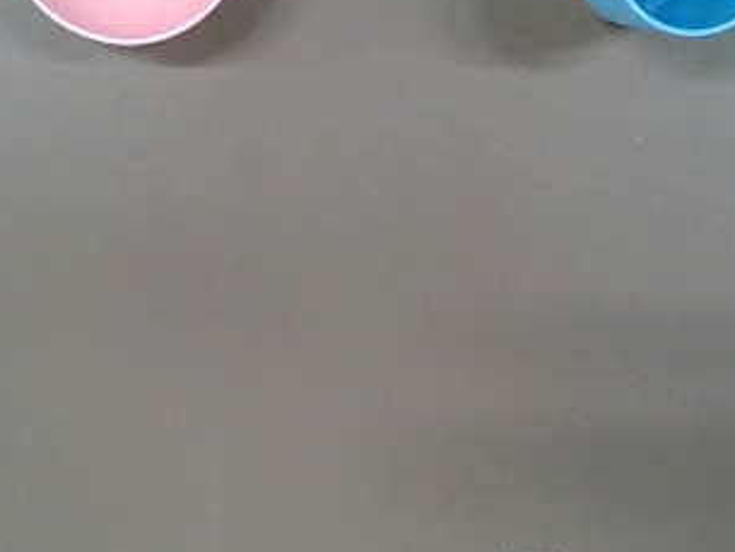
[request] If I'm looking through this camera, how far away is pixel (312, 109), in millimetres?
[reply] Looks like 557mm.
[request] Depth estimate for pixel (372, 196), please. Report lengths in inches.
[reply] It's 22in away.
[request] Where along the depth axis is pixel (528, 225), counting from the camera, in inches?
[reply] Approximately 23in.
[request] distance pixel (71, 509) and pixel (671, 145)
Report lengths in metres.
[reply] Estimated: 0.44m.
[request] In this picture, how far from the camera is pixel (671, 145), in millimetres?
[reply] 570mm.
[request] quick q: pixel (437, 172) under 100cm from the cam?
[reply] yes
